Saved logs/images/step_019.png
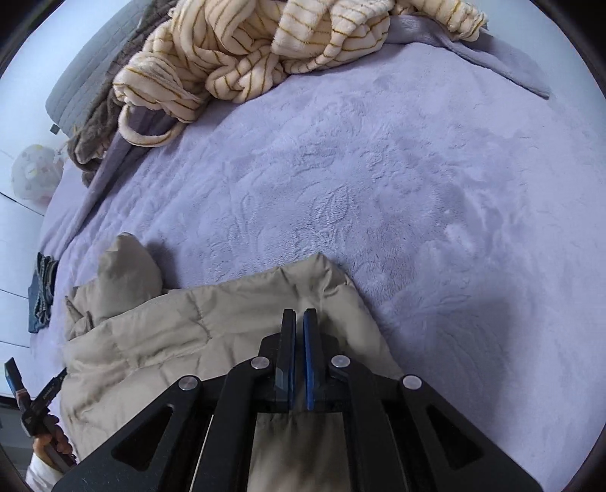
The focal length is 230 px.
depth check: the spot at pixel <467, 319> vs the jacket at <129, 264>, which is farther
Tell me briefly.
The jacket at <129, 264> sits farther back.
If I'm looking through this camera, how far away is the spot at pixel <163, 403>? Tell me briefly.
Its depth is about 2.1 in.
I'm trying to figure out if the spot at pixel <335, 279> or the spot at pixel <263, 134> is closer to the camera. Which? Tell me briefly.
The closer one is the spot at pixel <335, 279>.
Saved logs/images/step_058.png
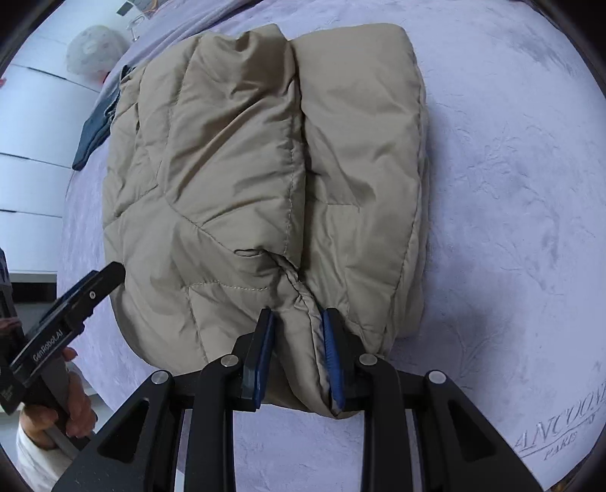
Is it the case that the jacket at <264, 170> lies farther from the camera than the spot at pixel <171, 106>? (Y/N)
N
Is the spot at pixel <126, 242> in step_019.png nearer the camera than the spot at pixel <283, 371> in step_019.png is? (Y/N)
N
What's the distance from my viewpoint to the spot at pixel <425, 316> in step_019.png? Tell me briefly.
It's 4.9 in away.
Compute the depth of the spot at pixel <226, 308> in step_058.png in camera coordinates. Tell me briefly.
Around 4.3 in.
